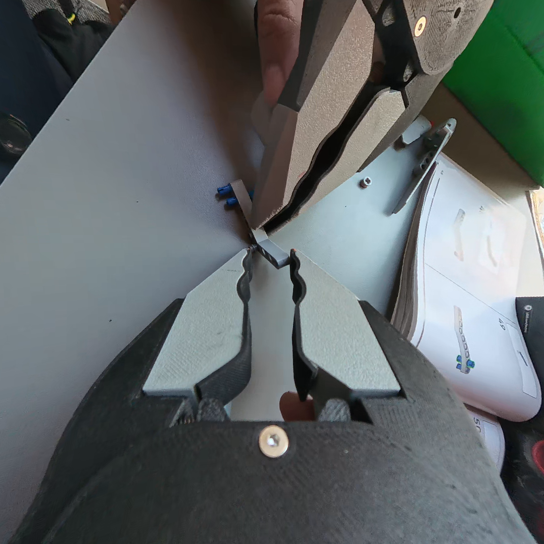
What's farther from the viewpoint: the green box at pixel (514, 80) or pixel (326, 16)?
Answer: the green box at pixel (514, 80)
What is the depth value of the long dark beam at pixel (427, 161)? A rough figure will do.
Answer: 8 in
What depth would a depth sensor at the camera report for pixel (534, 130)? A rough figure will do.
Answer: 9 in
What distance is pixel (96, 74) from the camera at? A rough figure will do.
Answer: 6 in
